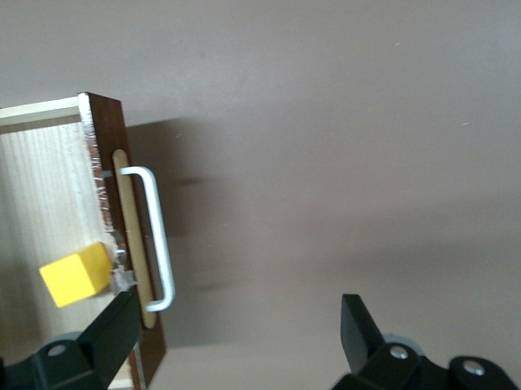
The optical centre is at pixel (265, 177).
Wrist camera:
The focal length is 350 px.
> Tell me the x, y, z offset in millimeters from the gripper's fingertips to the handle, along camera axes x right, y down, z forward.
[-115, -44, 215]
